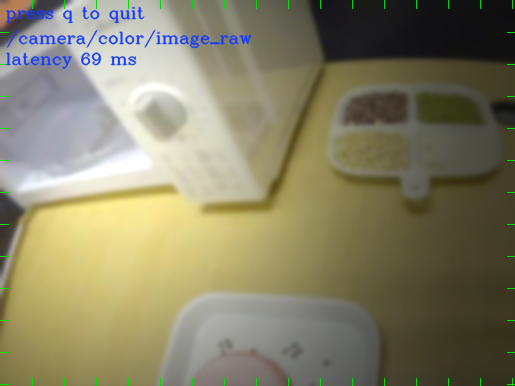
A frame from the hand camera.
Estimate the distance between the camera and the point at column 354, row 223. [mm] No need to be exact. 295 millimeters.
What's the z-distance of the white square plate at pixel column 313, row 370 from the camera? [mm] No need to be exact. 217 millimeters.
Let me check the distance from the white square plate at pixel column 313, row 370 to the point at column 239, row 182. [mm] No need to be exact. 178 millimeters.
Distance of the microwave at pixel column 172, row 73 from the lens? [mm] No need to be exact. 236 millimeters.
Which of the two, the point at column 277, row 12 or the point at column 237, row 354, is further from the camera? The point at column 277, row 12.
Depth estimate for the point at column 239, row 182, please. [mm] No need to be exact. 316 millimeters.
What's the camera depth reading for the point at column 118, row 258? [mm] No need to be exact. 371 millimeters.
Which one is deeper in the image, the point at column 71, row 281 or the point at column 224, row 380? The point at column 71, row 281.
